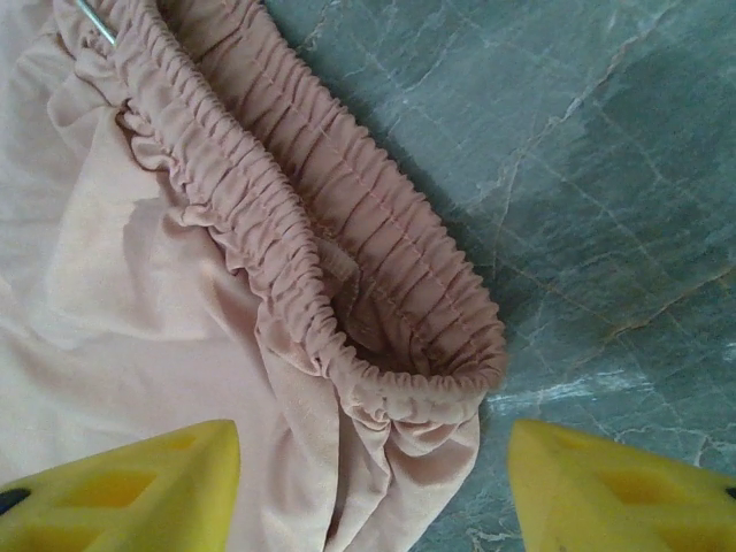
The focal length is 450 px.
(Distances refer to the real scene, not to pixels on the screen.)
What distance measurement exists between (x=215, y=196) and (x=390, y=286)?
0.046 meters

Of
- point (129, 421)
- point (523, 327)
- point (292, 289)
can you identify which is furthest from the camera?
point (129, 421)

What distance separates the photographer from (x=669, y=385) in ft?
0.340

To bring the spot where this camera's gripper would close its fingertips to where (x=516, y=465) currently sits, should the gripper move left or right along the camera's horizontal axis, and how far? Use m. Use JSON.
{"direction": "right", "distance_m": 0.028}

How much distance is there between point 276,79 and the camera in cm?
11.6

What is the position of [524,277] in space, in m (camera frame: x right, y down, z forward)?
(0.038, 0.001, 0.113)

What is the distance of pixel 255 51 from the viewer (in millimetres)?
119

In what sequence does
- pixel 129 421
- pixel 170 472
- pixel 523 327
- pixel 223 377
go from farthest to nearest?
pixel 129 421, pixel 223 377, pixel 523 327, pixel 170 472

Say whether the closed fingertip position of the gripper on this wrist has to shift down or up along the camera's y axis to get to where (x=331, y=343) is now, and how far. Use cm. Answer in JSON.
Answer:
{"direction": "up", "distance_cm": 2.1}

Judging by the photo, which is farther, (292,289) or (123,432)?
(123,432)

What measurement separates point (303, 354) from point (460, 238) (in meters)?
0.051

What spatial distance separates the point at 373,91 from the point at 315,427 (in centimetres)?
8.6

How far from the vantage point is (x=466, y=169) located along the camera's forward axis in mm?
112

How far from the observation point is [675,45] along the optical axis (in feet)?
0.282

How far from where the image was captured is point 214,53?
0.120m

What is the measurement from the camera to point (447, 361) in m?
0.099

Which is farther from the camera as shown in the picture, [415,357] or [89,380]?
[89,380]

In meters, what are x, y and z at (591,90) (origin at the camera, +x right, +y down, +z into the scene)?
(0.046, -0.039, 0.095)

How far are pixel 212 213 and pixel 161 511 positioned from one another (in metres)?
0.066

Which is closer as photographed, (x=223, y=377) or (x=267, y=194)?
(x=267, y=194)

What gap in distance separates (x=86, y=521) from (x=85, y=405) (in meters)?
0.157

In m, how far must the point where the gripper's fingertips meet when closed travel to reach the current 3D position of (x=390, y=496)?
0.030

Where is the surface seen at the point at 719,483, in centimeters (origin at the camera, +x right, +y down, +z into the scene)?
(5.1, 3.1, 6.5)

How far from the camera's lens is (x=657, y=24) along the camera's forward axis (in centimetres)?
8.6

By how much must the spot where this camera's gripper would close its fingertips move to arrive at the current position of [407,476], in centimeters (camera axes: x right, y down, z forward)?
(0.8, 1.4, 1.4)

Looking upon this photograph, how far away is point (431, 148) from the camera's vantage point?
11.5cm
